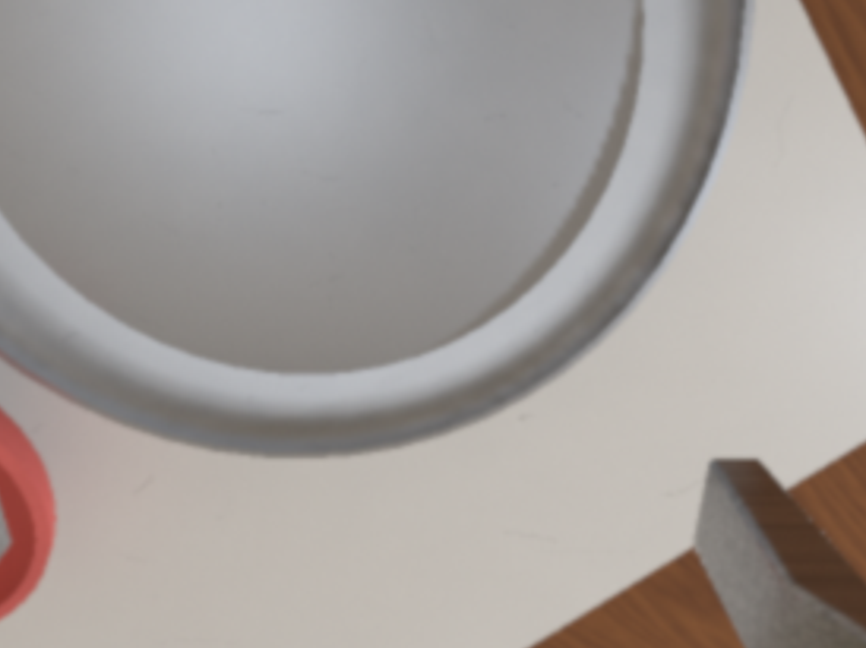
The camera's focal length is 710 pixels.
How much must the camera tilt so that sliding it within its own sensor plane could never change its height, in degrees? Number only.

31

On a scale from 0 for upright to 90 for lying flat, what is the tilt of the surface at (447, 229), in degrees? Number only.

90

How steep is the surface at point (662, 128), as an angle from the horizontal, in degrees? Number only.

21

